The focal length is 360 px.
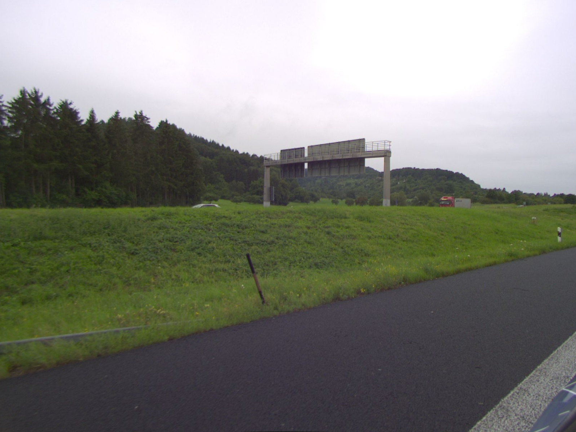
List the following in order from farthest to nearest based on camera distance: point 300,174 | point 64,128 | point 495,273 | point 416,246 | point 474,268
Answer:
1. point 64,128
2. point 300,174
3. point 416,246
4. point 474,268
5. point 495,273

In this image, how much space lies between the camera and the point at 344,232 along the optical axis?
1459 cm

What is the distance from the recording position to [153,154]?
73757 mm

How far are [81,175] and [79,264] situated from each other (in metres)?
62.9

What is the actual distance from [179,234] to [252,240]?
2243 millimetres

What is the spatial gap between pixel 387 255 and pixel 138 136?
71293mm

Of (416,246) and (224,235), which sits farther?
(416,246)

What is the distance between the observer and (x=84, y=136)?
58.7m

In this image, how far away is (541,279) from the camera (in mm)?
8213

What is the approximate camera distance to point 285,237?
12455mm

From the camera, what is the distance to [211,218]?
1305 cm

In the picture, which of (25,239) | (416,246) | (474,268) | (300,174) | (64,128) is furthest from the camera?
(64,128)

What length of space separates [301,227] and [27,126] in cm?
5184

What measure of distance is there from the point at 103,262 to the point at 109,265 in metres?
0.23

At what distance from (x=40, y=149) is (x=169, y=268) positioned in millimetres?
52115

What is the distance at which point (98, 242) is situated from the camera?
28.8 feet

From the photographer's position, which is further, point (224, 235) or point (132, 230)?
point (224, 235)

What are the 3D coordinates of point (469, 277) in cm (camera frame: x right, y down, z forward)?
(428, 138, 846)

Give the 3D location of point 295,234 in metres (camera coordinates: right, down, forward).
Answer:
(0.28, 0.63, 12.68)

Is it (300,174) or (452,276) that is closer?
(452,276)

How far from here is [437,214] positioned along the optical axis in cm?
2443

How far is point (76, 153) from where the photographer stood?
182 feet

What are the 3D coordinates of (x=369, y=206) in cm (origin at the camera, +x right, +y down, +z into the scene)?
(550, -62, 2404)
